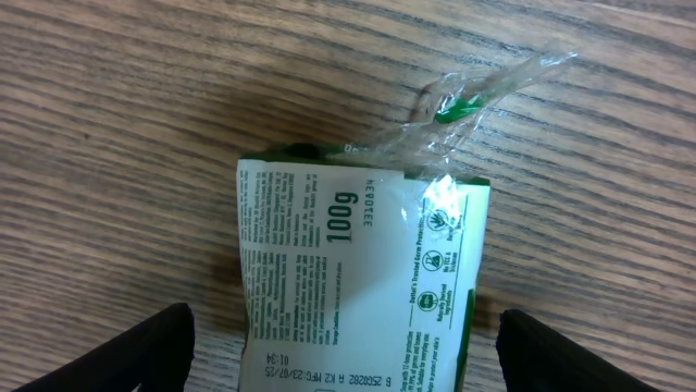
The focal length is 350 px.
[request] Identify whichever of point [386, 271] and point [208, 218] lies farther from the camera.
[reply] point [208, 218]
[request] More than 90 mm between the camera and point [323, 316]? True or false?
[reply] false
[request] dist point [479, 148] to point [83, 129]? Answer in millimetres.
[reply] 116
